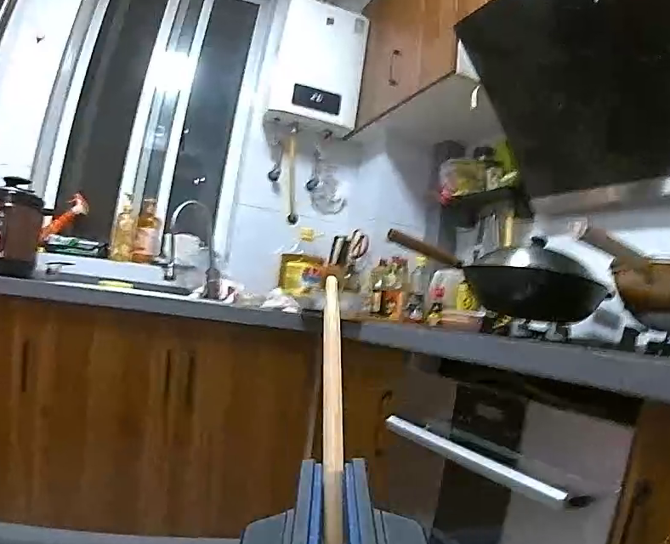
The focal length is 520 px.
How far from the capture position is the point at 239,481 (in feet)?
4.665

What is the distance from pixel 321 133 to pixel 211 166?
47.9 centimetres

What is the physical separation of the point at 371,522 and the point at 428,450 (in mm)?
914

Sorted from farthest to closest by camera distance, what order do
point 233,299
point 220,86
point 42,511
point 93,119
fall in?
point 220,86
point 93,119
point 233,299
point 42,511

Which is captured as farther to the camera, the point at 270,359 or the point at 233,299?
the point at 233,299

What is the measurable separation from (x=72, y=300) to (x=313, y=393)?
0.741 meters

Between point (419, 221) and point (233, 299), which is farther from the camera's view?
point (419, 221)

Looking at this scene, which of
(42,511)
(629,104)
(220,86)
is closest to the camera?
(629,104)

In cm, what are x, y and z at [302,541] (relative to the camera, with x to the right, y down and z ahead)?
(-0.6, 4.7, 8.4)

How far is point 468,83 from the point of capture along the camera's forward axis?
4.854ft

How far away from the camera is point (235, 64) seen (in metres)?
2.212

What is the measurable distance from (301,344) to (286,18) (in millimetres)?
1352

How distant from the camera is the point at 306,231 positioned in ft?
6.738

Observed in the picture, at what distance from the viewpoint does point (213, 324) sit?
4.649ft

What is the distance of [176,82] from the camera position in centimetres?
210.6

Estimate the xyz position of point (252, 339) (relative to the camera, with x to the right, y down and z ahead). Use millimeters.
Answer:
(-231, 188, 1456)

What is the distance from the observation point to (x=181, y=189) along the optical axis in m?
2.084

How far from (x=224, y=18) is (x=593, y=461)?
90.78 inches

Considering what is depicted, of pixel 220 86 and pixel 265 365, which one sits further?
pixel 220 86

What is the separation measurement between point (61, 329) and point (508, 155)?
1412mm

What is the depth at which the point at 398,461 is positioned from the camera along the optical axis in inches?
40.62

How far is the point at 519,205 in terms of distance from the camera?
5.206ft

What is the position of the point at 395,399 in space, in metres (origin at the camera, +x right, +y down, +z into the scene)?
(0.130, 0.268, 1.088)
